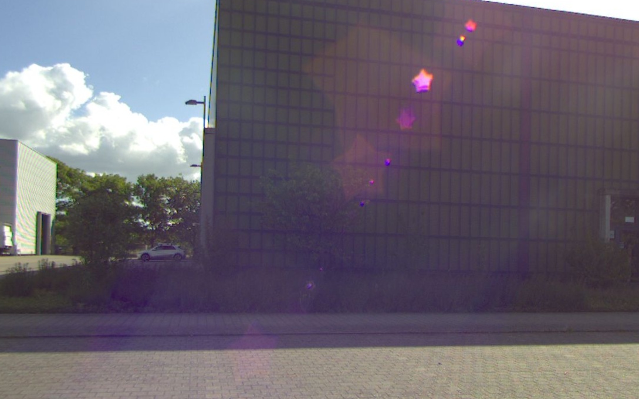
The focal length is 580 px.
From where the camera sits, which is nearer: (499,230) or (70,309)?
(70,309)

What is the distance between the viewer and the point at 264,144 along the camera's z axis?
64.6 feet

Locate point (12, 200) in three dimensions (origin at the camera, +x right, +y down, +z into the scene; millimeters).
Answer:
(-33214, 154, 63458)

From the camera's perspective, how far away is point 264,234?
19.5m

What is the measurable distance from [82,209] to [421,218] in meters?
11.6

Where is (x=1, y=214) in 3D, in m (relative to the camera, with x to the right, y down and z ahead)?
(-31.87, 1.51, 58.84)

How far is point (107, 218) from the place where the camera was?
45.0 ft

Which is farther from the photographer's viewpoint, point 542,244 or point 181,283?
point 542,244

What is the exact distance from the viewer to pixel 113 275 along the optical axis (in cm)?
1286

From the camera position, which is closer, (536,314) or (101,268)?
(536,314)

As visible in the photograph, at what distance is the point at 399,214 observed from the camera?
17626 mm

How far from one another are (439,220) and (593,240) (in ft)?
16.9

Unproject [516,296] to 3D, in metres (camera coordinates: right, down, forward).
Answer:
(4.71, 2.23, 13.61)

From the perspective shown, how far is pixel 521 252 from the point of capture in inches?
845

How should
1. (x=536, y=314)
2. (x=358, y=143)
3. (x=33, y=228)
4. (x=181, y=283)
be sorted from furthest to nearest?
(x=33, y=228), (x=358, y=143), (x=181, y=283), (x=536, y=314)

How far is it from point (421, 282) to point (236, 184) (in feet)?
27.1

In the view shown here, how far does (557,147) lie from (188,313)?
16.9 metres

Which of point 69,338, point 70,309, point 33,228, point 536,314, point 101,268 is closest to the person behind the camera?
point 69,338

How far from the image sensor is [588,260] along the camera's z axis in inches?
722

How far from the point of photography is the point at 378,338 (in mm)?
8274

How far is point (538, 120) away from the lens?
72.0ft

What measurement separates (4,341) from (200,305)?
4411 millimetres

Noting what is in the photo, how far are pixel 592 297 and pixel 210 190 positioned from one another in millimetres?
11872
